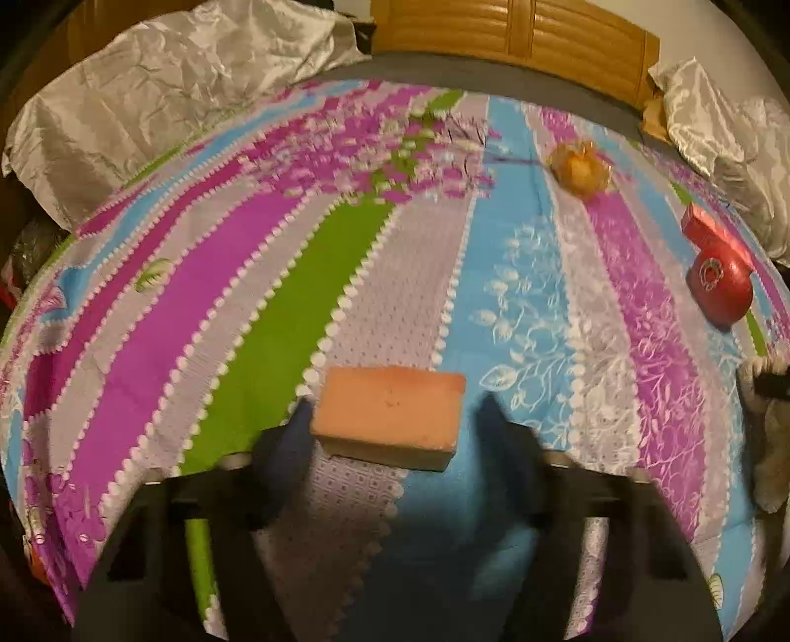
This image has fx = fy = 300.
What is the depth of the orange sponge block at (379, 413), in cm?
10.0
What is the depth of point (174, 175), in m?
0.298
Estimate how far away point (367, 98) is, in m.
0.467
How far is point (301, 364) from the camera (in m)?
0.145
